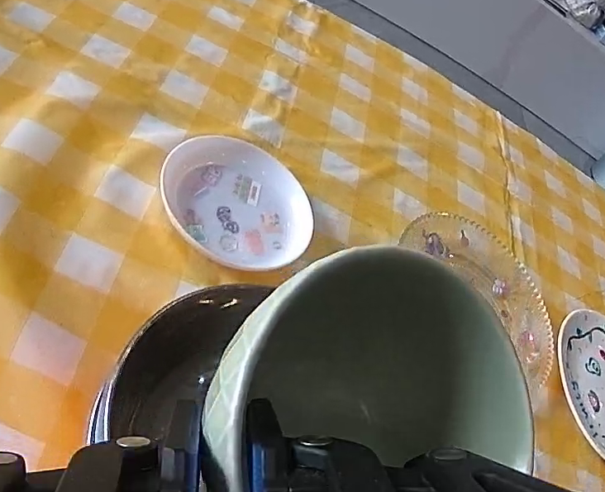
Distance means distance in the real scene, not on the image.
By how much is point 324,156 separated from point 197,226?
0.444 feet

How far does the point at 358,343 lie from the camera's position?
17.5 centimetres

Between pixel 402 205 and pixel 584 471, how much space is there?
244mm

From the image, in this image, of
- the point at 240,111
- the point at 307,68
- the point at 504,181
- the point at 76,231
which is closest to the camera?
the point at 76,231

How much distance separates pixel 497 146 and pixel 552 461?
1.059ft

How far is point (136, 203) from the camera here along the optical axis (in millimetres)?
338

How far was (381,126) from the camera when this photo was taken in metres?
0.51

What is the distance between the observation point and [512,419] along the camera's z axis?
0.526 feet

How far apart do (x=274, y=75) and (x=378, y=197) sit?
0.415ft

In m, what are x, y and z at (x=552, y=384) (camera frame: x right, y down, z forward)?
(0.192, 0.102, 0.434)

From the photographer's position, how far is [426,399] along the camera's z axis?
17.6cm

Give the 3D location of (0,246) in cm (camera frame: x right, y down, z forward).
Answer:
(-14.9, 0.0, 28.0)

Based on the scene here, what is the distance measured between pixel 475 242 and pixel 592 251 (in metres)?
0.20

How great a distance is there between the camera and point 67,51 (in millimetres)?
382

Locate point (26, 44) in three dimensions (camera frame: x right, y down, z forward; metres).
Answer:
(-0.181, -0.137, 0.368)

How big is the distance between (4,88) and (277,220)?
18.9 cm

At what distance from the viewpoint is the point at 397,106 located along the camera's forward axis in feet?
1.77

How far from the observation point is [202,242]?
343mm

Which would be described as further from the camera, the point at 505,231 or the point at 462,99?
the point at 462,99

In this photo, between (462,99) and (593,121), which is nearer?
(462,99)

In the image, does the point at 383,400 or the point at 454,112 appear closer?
the point at 383,400

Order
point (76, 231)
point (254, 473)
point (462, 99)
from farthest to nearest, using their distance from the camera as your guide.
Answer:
1. point (462, 99)
2. point (76, 231)
3. point (254, 473)

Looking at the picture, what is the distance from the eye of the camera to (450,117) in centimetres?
57.9
